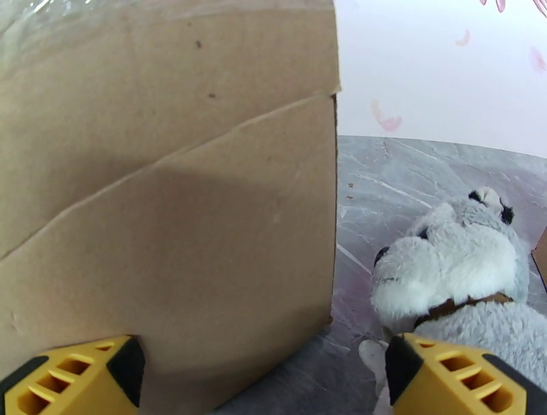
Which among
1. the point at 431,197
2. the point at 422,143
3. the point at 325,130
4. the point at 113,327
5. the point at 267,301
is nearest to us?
the point at 113,327

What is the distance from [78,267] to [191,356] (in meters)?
0.07

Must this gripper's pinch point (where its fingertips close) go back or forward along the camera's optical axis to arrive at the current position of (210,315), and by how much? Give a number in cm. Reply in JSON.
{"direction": "forward", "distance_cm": 2.3}

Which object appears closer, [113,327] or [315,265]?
[113,327]

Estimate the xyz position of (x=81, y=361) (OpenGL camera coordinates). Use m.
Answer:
(-0.059, -0.047, -0.066)

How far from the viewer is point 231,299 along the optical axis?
118 millimetres

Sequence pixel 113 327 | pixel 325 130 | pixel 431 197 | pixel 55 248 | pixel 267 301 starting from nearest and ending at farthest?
pixel 55 248 < pixel 113 327 < pixel 325 130 < pixel 267 301 < pixel 431 197

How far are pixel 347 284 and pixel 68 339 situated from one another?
212 millimetres

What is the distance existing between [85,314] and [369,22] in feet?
1.44

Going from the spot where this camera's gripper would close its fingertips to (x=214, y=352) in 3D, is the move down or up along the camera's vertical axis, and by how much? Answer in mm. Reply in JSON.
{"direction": "down", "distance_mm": 19}

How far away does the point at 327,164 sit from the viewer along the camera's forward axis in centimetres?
12.3

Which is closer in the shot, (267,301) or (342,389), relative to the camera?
(267,301)

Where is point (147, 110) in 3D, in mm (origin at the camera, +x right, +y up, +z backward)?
(-31, 27, -66)

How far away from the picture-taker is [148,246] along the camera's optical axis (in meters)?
0.08

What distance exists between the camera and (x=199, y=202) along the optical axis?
89 millimetres

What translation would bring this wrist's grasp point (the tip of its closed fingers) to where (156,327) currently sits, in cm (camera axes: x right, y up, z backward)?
(-4.4, 0.6, -0.6)

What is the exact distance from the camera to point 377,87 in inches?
14.93

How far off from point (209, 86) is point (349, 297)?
0.20 metres

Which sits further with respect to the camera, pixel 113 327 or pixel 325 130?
pixel 325 130

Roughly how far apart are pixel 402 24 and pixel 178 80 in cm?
40.3

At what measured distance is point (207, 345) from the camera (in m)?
0.12

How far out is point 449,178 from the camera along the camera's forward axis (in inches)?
13.02

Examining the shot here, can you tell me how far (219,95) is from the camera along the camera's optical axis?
3.08 inches

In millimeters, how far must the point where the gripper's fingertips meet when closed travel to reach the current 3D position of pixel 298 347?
114

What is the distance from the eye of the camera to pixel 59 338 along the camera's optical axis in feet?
0.22

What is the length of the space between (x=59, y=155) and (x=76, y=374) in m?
0.07

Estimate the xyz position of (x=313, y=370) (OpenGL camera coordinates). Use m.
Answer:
(0.033, -0.111, -0.179)
